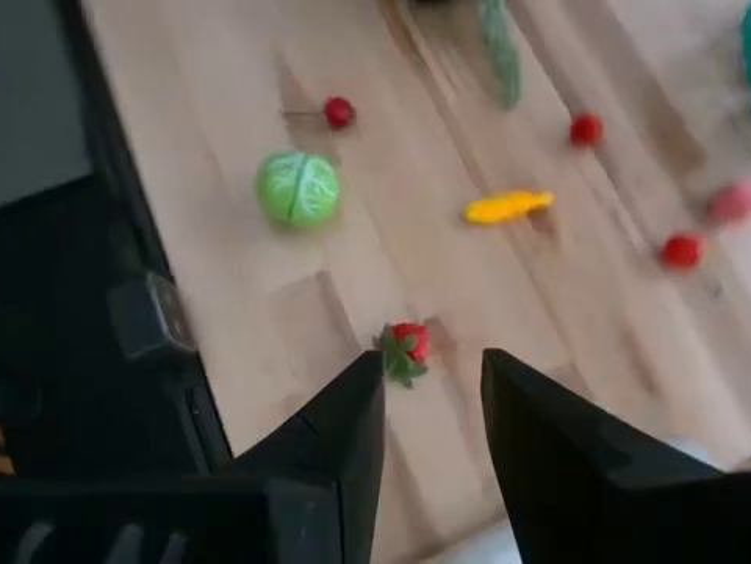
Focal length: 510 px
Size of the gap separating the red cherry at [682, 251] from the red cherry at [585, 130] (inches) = 3.5
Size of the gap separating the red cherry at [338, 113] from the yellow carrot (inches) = 4.1
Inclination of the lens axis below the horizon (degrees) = 73
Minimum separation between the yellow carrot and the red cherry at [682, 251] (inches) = 3.3
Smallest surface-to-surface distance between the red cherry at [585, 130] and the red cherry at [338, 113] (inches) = 6.3
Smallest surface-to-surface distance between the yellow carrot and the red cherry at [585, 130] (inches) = 2.0
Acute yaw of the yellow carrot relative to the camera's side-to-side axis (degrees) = 19
